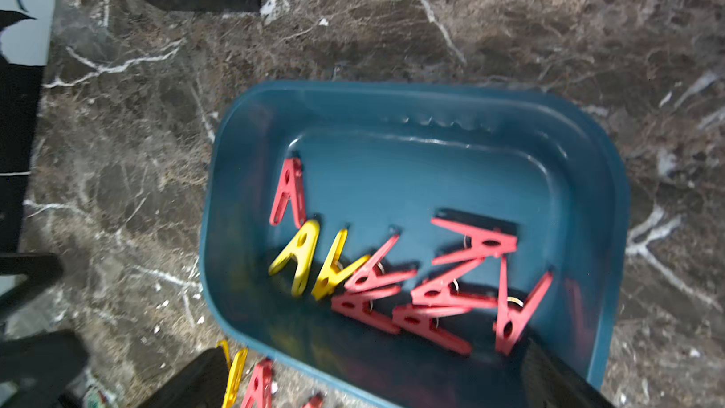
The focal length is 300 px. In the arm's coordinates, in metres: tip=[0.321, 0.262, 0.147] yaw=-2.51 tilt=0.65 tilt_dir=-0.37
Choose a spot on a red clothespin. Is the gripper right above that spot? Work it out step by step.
Red clothespin: at (289, 190)
Spot straight below the gripper: (439, 283)
Offset right in the image ~ -0.124 m
Offset up in the image ~ 0.061 m
Image right, in the arm's axes = (cos(yaw), sin(yaw)) = (cos(-2.51), sin(-2.51)) = (-0.807, -0.590)
Image up, in the arm's axes = (-sin(yaw), cos(yaw)) = (0.590, -0.807)
Move = offset right * image right + offset up * image up = -0.124 * (-0.807, -0.590) + 0.061 * (0.590, -0.807) = (0.136, 0.024) m
Goal = tip + move = (0.321, 0.262) + (0.136, 0.024) = (0.457, 0.286) m
Distance to move = sqrt(0.136**2 + 0.024**2) = 0.138 m
Lined up (within 0.02 m)? 0.138 >= 0.02, so no
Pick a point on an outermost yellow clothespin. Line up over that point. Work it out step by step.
Outermost yellow clothespin: at (238, 368)
Spot straight below the gripper: (439, 283)
Offset right in the image ~ -0.188 m
Offset up in the image ~ -0.092 m
Image right, in the arm's axes = (cos(yaw), sin(yaw)) = (cos(-2.51), sin(-2.51)) = (-0.807, -0.590)
Image up, in the arm's axes = (-sin(yaw), cos(yaw)) = (0.590, -0.807)
Move = offset right * image right + offset up * image up = -0.188 * (-0.807, -0.590) + (-0.092) * (0.590, -0.807) = (0.097, 0.185) m
Goal = tip + move = (0.321, 0.262) + (0.097, 0.185) = (0.418, 0.447) m
Distance to move = sqrt(0.097**2 + 0.185**2) = 0.209 m
Lined up already (within 0.02 m)? 0.209 >= 0.02, so no
